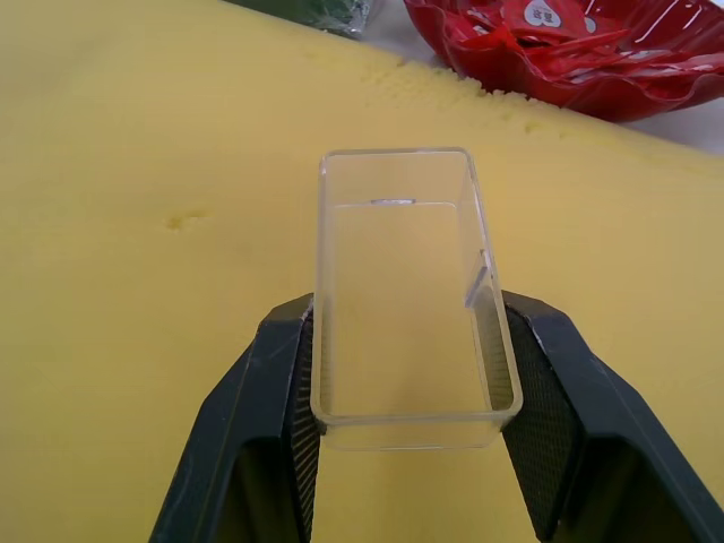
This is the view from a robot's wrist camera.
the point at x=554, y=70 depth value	26.2 centimetres
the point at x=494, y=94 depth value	25.8 centimetres
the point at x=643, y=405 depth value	6.0 centimetres
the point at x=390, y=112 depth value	23.6 centimetres
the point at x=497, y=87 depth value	26.5 centimetres
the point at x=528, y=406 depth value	7.1 centimetres
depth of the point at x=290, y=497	6.3 centimetres
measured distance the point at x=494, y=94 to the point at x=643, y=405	23.6 centimetres
